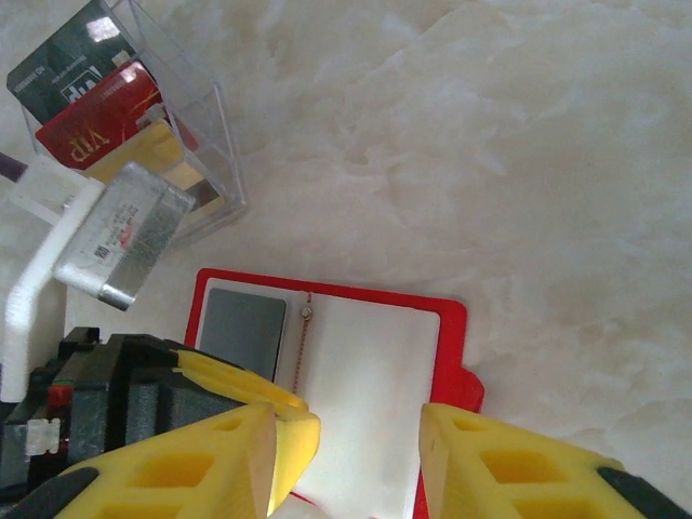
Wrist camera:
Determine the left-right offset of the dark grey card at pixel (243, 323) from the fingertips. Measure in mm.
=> Should be 56 mm left.
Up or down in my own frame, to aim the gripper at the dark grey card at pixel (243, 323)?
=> Go down.
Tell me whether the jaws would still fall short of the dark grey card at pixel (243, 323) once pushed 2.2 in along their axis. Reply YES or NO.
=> YES
